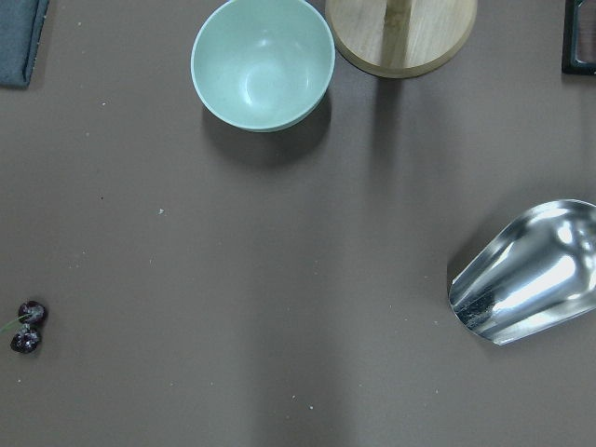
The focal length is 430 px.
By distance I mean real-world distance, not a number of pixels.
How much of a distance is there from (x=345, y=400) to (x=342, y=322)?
7.2 cm

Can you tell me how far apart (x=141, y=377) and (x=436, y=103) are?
15.80 inches

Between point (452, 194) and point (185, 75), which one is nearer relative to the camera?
point (452, 194)

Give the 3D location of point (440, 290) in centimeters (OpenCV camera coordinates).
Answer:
(13.3, 6.4, 40.5)

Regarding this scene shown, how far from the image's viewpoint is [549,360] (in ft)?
1.270

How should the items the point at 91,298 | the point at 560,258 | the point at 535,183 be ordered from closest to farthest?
the point at 560,258 < the point at 535,183 < the point at 91,298

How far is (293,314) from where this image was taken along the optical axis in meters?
0.420

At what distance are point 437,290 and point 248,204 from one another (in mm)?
202

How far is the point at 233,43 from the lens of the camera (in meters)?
0.426

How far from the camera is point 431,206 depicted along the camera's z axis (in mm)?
414

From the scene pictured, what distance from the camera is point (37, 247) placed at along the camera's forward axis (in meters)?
0.462

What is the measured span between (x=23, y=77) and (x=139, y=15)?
0.145m

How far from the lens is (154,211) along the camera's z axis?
0.449 metres

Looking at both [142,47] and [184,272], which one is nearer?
[184,272]

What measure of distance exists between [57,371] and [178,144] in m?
0.266

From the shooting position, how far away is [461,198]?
0.412 meters

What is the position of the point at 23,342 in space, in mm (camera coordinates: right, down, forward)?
(-278, 121, 434)

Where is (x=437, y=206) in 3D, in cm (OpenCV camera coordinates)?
(13.3, -1.5, 41.4)

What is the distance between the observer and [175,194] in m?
0.448

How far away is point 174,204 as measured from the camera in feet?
1.468

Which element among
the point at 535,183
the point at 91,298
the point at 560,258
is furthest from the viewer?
the point at 91,298

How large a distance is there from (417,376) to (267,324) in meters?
0.149

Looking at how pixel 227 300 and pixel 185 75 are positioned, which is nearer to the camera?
pixel 227 300
